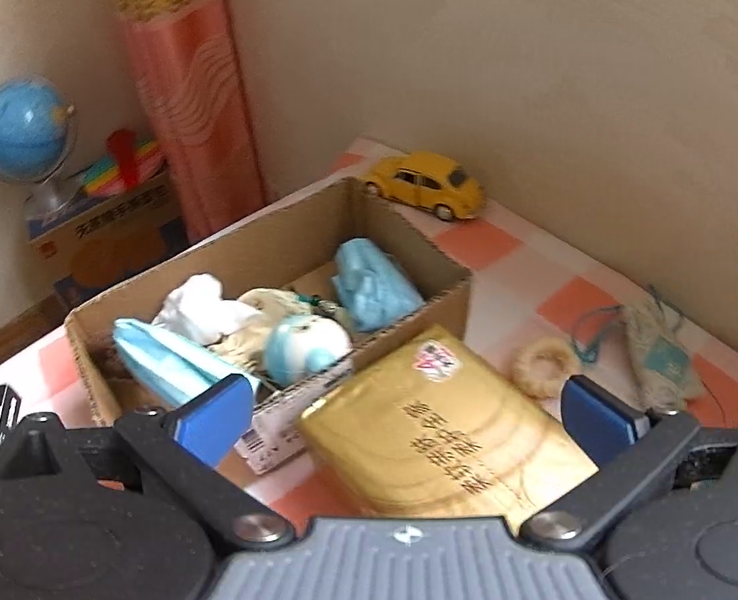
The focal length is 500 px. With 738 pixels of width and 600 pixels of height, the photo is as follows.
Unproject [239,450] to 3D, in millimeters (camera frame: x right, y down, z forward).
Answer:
(-68, 79, 249)

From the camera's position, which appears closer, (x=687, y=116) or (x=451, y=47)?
(x=687, y=116)

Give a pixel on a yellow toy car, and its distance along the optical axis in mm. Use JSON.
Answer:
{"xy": [427, 183], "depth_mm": 426}

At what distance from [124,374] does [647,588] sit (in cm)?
35.0

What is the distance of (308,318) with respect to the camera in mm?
285

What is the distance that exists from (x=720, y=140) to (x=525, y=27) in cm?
16.8

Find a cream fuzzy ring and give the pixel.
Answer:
(541, 365)

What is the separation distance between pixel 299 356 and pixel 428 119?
0.997ft

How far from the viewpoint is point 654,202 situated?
0.314m

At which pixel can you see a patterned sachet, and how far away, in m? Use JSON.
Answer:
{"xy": [662, 361], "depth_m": 0.278}

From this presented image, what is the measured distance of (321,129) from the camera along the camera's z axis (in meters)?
0.653

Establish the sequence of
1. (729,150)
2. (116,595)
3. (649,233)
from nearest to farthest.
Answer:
1. (116,595)
2. (729,150)
3. (649,233)

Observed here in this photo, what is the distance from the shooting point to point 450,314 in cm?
29.6

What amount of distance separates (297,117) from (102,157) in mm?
606

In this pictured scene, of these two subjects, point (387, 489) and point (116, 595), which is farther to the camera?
point (387, 489)

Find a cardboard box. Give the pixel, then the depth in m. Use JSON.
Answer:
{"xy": [212, 274], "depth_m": 0.339}

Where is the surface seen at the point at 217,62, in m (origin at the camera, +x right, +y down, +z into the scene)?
(-0.255, -0.381, 0.729)

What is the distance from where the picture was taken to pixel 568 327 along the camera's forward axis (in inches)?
13.26

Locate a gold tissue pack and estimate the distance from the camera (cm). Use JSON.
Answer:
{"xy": [447, 429], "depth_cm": 22.7}

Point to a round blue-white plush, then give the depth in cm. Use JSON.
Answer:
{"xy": [303, 345], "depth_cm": 27.2}

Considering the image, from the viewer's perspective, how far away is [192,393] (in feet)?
0.802

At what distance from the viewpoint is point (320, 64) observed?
1.887 feet

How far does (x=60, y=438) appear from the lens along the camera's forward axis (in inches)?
3.08
